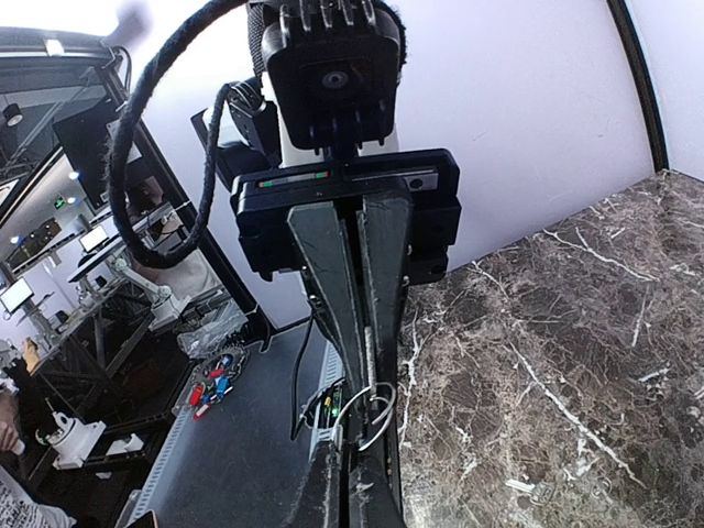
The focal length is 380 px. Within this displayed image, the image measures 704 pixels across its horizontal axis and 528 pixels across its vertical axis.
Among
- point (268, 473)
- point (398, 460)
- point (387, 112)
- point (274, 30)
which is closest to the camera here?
point (274, 30)

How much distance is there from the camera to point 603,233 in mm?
563

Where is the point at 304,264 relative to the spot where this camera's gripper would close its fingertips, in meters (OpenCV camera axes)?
(-0.014, -0.052, 0.048)

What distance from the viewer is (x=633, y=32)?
516 mm

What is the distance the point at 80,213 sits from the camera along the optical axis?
3880mm

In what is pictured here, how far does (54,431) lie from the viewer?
688 millimetres

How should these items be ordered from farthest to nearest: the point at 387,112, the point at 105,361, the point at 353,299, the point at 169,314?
the point at 105,361
the point at 169,314
the point at 353,299
the point at 387,112

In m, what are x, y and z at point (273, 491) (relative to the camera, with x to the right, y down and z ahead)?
(-0.093, 0.309, 0.447)

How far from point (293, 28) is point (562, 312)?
528mm

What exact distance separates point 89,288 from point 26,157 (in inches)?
76.42

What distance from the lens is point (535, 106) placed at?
633mm

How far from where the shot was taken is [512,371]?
44.1 centimetres

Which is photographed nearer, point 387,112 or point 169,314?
point 387,112

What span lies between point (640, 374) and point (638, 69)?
659 mm

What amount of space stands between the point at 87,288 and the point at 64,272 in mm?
334

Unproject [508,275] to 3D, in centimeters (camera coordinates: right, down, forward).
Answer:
(29.3, 1.9, 61.7)

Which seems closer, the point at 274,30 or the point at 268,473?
the point at 274,30

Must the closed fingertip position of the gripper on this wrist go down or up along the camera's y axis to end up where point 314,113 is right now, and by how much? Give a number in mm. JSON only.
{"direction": "up", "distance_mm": 97}

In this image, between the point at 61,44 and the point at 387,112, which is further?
the point at 61,44

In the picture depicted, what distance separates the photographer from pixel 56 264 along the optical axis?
3.03m

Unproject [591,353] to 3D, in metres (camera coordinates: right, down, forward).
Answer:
(0.310, 0.110, 0.389)

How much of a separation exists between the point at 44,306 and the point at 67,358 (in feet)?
1.70

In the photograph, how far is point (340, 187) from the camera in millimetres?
149

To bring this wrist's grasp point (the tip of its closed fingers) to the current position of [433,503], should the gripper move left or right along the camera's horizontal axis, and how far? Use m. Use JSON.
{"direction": "right", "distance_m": 0.098}

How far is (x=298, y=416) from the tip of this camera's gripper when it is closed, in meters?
0.52

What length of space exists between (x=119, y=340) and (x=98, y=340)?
1.149 feet

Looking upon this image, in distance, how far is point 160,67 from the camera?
85 millimetres
